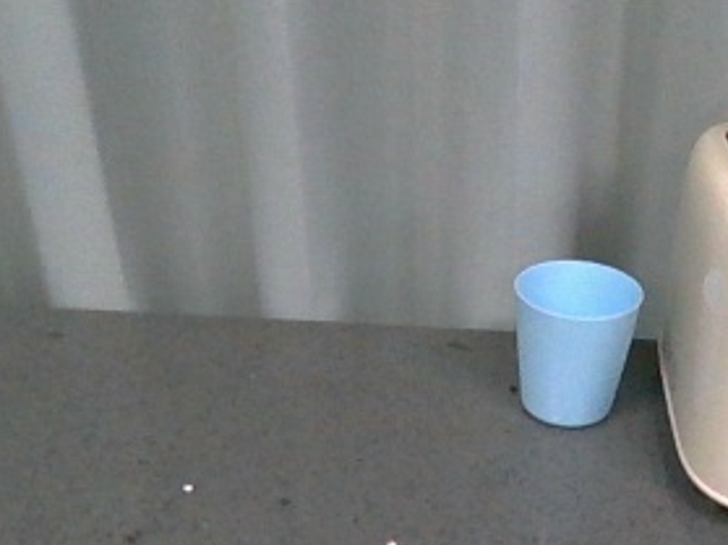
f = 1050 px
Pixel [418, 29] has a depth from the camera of 69.3 cm.
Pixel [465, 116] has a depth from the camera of 70.2 cm.
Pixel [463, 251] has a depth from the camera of 74.1 cm.
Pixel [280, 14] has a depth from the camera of 67.4 cm.
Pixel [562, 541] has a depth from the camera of 53.1 cm.
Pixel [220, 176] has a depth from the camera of 75.4 cm.
